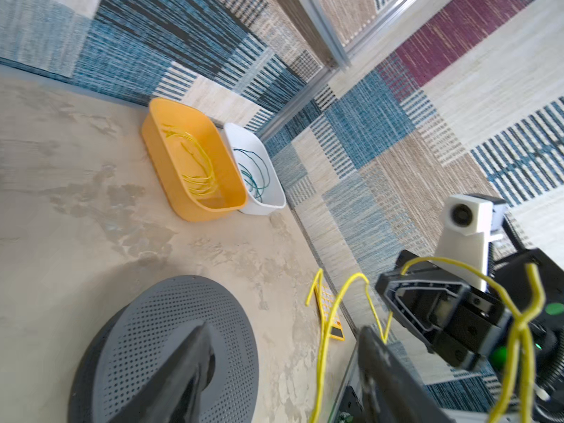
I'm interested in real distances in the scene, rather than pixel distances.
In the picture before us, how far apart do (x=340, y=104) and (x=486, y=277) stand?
65.6 centimetres

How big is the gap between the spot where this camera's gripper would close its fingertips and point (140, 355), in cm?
22.7

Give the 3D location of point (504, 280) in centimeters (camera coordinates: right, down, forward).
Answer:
(24.1, 7.0, 25.6)

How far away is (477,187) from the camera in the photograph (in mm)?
596

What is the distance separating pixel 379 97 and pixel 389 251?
43.6 centimetres

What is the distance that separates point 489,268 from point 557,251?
1.718 feet

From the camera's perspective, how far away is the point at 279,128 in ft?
2.844

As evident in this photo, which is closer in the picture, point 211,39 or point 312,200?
point 211,39

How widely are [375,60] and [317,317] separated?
2.331 feet

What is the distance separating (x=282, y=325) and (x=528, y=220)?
0.619 m

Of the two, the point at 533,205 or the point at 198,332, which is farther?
the point at 533,205

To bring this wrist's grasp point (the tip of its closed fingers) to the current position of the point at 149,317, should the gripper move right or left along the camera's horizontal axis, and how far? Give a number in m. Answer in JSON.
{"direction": "left", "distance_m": 0.147}

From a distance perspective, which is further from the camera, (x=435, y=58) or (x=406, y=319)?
(x=435, y=58)

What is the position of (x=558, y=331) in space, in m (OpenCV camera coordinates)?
(0.287, 0.116, 0.247)

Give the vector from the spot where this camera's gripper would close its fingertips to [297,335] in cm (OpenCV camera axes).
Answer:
(3.5, 21.3, 44.8)

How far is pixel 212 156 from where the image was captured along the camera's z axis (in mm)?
567

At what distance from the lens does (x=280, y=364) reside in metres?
0.467

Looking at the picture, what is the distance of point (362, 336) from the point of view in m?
0.095

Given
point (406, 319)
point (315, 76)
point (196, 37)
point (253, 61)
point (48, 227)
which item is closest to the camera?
point (406, 319)

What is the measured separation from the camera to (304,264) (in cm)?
70.7

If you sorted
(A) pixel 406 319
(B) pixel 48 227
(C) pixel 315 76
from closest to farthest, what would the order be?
(A) pixel 406 319 → (B) pixel 48 227 → (C) pixel 315 76

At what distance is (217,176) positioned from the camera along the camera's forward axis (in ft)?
1.850

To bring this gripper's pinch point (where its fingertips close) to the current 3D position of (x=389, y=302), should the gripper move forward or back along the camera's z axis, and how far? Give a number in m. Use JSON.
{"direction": "forward", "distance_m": 0.114}

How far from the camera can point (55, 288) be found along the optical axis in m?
0.272

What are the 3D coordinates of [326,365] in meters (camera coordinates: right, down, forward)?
(0.106, 0.341, 0.572)

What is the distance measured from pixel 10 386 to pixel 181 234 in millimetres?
247

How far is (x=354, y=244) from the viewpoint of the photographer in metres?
0.775
